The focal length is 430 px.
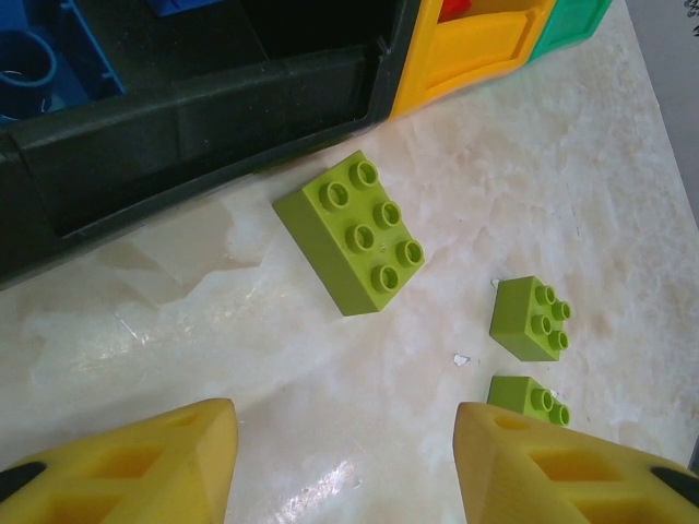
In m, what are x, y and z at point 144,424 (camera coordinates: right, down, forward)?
(-0.036, 0.029, 0.078)

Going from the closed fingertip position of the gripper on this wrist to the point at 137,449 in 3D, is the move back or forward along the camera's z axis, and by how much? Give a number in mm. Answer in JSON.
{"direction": "back", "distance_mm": 23}

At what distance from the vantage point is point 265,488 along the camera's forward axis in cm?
12.7

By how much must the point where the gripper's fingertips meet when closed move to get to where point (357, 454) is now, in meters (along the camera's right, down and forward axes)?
(0.005, 0.032, 0.056)

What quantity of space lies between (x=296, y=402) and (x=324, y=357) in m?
0.02

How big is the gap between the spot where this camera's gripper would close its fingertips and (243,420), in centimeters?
4.6

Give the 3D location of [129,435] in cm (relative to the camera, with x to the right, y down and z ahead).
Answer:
(-3.7, 2.9, 7.4)

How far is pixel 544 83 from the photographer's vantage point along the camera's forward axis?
0.31 meters

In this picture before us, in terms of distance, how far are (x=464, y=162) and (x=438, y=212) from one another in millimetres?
41

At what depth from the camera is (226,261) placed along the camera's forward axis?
13.3 cm

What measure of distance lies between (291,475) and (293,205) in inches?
3.34

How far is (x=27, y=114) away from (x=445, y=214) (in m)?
0.16

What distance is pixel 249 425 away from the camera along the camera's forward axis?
12.8 cm

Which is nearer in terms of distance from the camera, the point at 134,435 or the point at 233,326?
the point at 134,435

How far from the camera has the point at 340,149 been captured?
0.561ft

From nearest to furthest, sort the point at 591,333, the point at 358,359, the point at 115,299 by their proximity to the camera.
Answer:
the point at 115,299, the point at 358,359, the point at 591,333

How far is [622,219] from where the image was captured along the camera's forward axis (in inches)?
13.86

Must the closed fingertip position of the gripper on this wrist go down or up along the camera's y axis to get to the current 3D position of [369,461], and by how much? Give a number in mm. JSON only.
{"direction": "down", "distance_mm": 35}

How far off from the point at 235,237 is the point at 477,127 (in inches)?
6.47

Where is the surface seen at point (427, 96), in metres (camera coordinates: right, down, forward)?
(0.031, -0.062, 0.157)

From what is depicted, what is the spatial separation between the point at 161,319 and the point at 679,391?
42.6 centimetres

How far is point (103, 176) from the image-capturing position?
81 millimetres

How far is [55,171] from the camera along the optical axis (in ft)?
0.24

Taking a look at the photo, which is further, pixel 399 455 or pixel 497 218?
pixel 497 218

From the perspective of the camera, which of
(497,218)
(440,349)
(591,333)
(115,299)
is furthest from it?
(591,333)

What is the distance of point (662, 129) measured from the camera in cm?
48.7

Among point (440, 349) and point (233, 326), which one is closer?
point (233, 326)
